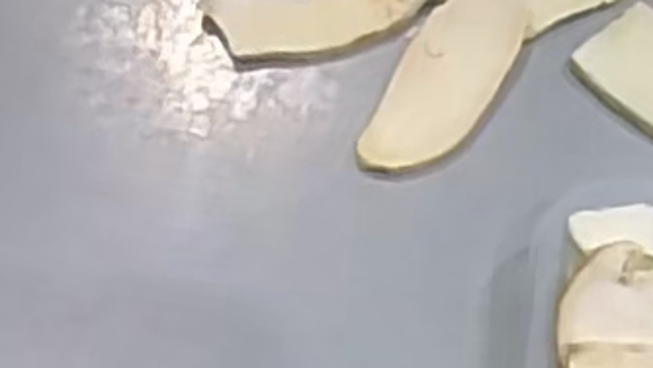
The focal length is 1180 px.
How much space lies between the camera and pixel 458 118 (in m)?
0.29

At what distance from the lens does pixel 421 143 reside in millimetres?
283

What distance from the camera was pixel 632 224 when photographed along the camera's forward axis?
24.9cm

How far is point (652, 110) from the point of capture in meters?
0.28

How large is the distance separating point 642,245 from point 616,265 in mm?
11

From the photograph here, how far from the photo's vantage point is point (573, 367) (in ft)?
0.77

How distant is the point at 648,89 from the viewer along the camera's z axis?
0.933 feet

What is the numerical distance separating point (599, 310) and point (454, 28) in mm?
89

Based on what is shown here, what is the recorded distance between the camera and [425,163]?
28.3cm

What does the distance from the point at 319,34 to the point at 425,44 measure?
27 millimetres

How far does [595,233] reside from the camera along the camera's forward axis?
0.25m

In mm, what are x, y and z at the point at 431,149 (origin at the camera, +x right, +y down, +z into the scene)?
(26, -8, 283)

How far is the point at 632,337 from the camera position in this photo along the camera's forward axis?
237 mm

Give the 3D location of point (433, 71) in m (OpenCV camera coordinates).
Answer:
(0.027, -0.028, 0.289)

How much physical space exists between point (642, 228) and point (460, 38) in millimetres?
72

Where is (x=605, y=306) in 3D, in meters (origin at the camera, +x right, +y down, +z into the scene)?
(0.058, 0.025, 0.238)
